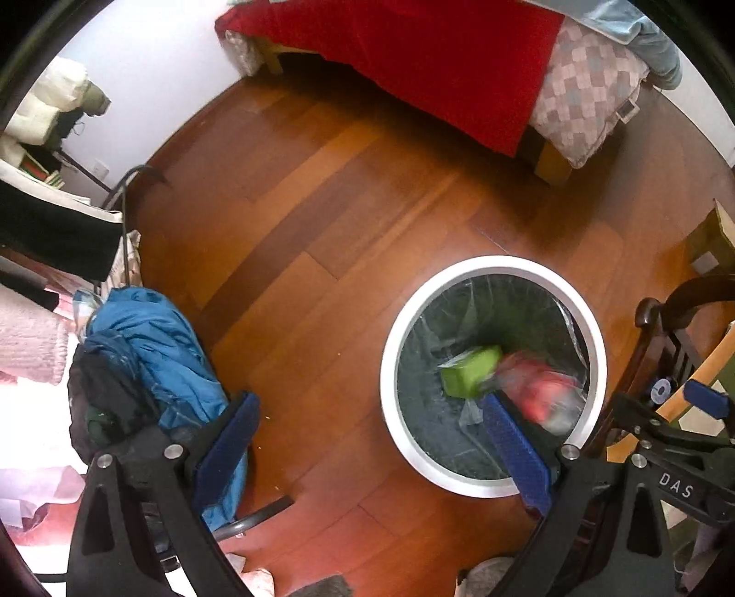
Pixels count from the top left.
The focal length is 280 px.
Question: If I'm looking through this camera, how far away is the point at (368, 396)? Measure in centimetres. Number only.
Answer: 51.3

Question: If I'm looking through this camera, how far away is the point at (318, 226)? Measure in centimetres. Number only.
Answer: 63.6

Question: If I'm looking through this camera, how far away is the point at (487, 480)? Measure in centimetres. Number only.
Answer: 22.3

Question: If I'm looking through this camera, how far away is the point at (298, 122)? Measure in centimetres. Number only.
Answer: 77.4

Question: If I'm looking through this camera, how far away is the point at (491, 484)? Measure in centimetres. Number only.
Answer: 21.4

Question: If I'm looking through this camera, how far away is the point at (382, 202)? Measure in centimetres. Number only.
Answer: 62.3

